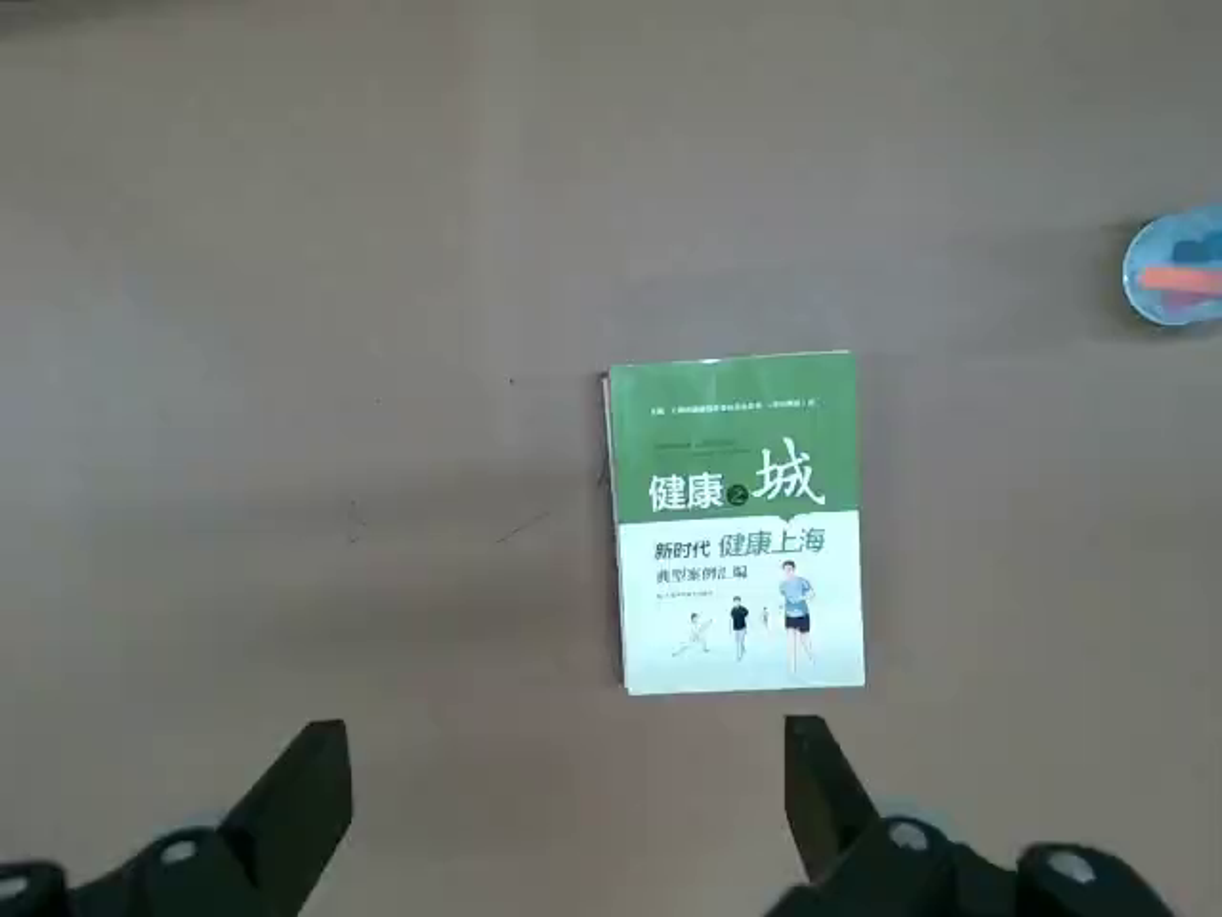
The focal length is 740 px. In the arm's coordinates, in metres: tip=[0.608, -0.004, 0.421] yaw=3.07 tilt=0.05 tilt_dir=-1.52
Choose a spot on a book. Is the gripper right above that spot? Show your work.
Book: at (736, 482)
Spot straight below the gripper: (607, 498)
Gap right in the image: about 0.091 m
Gap up in the image: about 0.016 m
Image right, in the arm's axes = (cos(yaw), sin(yaw)) = (cos(3.07), sin(3.07)) = (-0.997, 0.072)
Image up, in the arm's axes = (-sin(yaw), cos(yaw)) = (-0.072, -0.997)
Move = gap right * image right + gap up * image up = 0.091 * (-0.997, 0.072) + 0.016 * (-0.072, -0.997) = (-0.092, -0.009) m
Target = tip + move = (0.608, -0.004) + (-0.092, -0.009) = (0.516, -0.013) m
Distance to move = sqrt((-0.092)^2 + (-0.009)^2) = 0.092 m
Lined up (within 0.02 m)? 0.092 >= 0.02, so no
